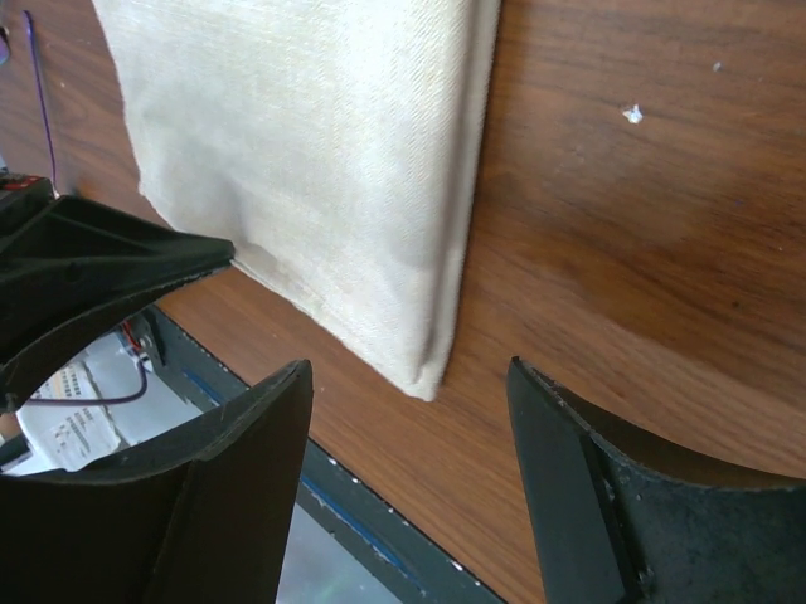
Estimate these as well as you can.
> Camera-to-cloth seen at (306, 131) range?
Around 20.7 centimeters
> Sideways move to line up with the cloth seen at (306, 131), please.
4.3 centimeters to the left
